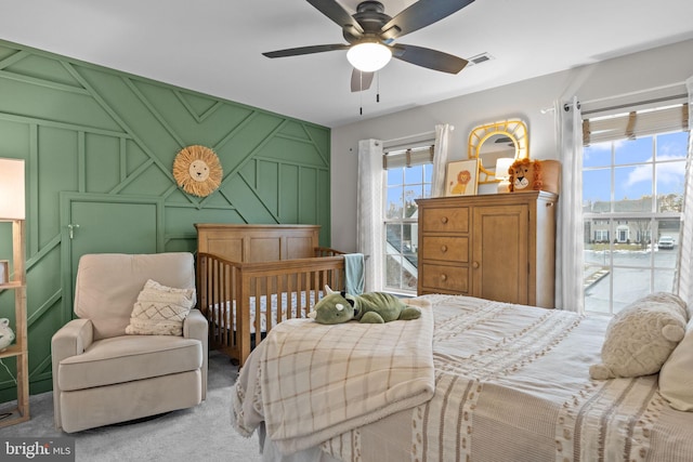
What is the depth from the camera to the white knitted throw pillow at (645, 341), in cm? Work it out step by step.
Opposite edges: (670, 293), (607, 379)
Physical size across the view ≈ 31.8 cm
Size in pixels = √((670 - 607)² + (379 - 293)²) = 107 px
Focal length ≈ 370 px
Depth = focal length · physical size / size in pixels = 370 · 31.8 / 107 = 110.0 cm
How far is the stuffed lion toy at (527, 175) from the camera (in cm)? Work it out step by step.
Opposite edges: (508, 175), (542, 175)
Physical size across the view ≈ 27.3 cm
Size in pixels = 542 - 508 = 34 px
Depth = focal length · physical size / size in pixels = 370 · 27.3 / 34 = 297.1 cm
